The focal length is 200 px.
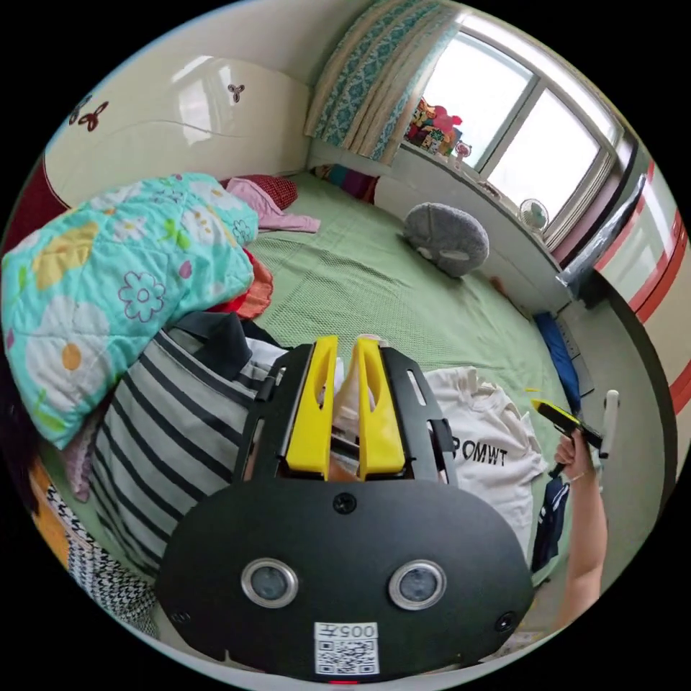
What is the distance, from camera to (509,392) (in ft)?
1.776

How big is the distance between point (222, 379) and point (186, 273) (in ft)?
0.502

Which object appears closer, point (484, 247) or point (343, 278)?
point (343, 278)

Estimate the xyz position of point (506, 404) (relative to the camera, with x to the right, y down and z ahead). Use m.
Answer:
(0.434, 0.148, 0.440)

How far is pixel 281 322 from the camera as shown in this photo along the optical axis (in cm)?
38.1

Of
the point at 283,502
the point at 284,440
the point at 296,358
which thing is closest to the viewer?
the point at 283,502

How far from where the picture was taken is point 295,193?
2.091ft

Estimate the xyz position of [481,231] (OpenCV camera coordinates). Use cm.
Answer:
(55.3, -49.8, 64.3)

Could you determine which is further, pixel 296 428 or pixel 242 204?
pixel 242 204

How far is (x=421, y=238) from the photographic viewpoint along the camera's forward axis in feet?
2.567

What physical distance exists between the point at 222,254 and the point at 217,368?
187 mm

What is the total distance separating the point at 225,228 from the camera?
0.869 ft

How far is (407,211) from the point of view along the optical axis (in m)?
0.986

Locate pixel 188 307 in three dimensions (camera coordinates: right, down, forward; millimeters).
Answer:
(-218, -59, 219)

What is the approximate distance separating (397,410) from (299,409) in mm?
40

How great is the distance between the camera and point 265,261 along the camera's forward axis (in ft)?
1.492

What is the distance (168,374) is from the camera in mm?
166

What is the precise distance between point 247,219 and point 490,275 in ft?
4.603

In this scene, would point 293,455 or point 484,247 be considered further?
point 484,247

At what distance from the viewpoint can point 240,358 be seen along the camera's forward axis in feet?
0.655

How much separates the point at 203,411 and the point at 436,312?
0.641m

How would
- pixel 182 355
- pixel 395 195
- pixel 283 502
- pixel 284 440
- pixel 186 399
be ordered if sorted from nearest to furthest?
pixel 283 502, pixel 284 440, pixel 186 399, pixel 182 355, pixel 395 195

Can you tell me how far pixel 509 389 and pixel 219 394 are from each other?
779mm
